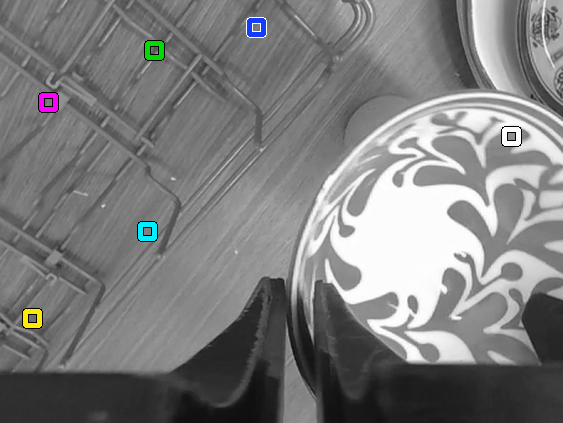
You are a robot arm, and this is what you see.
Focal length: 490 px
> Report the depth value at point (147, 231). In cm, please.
about 36.8 cm
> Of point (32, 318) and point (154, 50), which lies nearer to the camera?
point (154, 50)
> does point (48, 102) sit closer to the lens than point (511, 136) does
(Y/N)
N
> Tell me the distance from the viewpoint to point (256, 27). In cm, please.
about 31.3 cm
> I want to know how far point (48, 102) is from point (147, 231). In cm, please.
about 10.9 cm
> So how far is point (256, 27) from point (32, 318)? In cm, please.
about 28.4 cm
